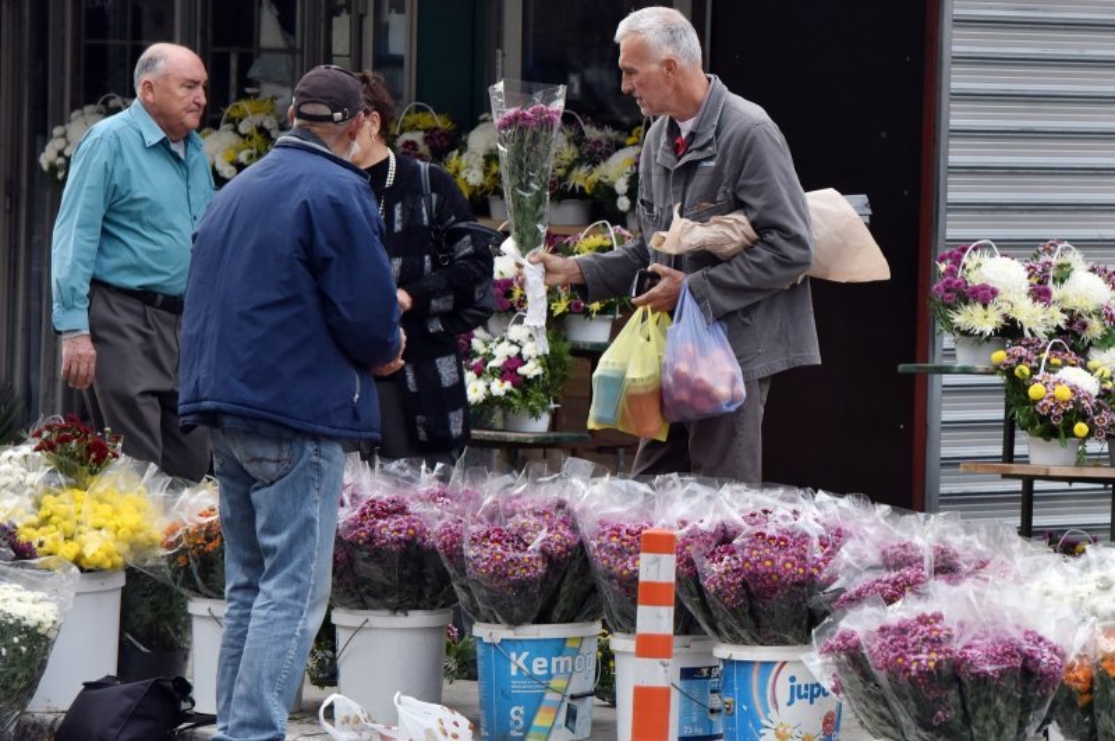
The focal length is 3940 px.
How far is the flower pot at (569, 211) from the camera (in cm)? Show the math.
Edge pixels: (547, 212), (591, 212)
Physical span ≈ 19.3 cm
Span in pixels = 591 - 547 = 44 px
Depth = focal length * physical span / span in pixels = 3940 * 19.3 / 44 = 1728.2 cm
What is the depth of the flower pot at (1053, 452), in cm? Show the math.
Edge pixels: (1026, 446), (1079, 449)
Physical span ≈ 19.3 cm
Span in pixels = sqrt((1079 - 1026)^2 + (449 - 446)^2) = 53 px
Depth = focal length * physical span / span in pixels = 3940 * 19.3 / 53 = 1434.8 cm
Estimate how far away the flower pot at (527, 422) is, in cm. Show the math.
Edge pixels: (503, 422), (551, 422)
Physical span ≈ 18.8 cm
Span in pixels = 551 - 503 = 48 px
Depth = focal length * physical span / span in pixels = 3940 * 18.8 / 48 = 1543.2 cm
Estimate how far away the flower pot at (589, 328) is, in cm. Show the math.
Edge pixels: (564, 327), (611, 328)
Physical span ≈ 18.8 cm
Span in pixels = sqrt((611 - 564)^2 + (328 - 327)^2) = 47 px
Depth = focal length * physical span / span in pixels = 3940 * 18.8 / 47 = 1576.0 cm
